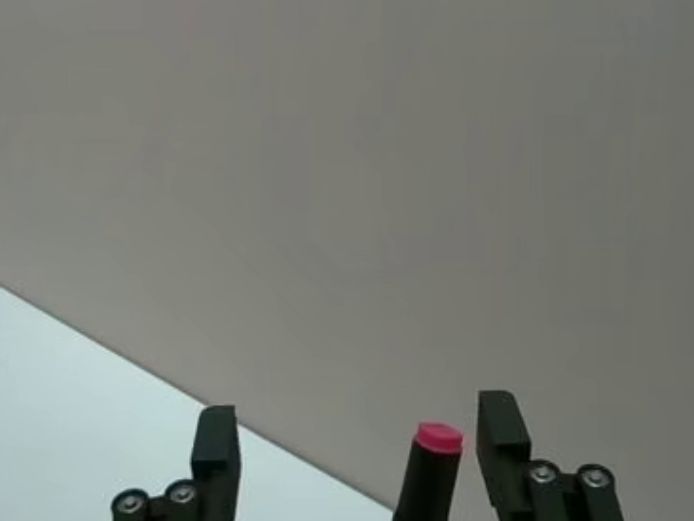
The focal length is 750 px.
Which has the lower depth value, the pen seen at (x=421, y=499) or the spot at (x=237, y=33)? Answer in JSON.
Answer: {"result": "pen seen at (x=421, y=499)"}
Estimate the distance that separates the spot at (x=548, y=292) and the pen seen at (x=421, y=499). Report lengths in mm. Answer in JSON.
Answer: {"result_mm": 125}
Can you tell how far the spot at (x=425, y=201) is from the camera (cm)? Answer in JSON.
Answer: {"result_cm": 34.0}
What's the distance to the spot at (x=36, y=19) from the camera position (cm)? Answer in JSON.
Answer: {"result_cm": 47.2}
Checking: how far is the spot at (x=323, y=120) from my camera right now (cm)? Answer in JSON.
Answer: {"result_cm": 36.0}
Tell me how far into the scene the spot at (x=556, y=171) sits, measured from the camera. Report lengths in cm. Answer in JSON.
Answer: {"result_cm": 29.5}
